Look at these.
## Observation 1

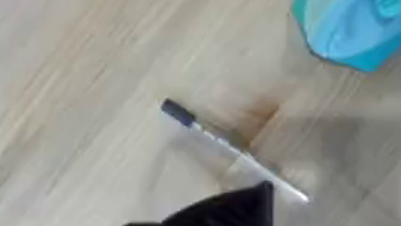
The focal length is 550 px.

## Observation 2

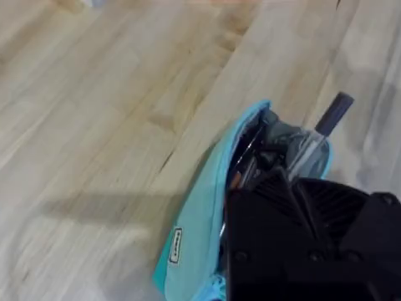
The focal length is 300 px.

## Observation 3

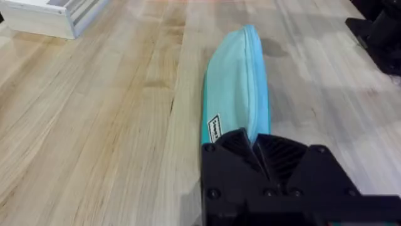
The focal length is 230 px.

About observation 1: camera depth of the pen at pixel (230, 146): 40 cm.
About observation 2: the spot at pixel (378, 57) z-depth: 48 cm.
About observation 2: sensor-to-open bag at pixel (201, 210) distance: 27 cm.
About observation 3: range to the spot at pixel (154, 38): 42 cm.
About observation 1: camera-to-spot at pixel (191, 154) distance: 41 cm.
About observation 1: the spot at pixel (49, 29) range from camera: 44 cm.
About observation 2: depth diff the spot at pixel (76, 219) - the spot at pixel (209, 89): -8 cm.
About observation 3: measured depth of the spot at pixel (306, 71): 40 cm.
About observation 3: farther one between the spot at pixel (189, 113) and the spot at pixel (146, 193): The spot at pixel (189, 113).
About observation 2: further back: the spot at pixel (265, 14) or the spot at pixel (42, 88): The spot at pixel (265, 14).
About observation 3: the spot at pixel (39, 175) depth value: 24 cm.
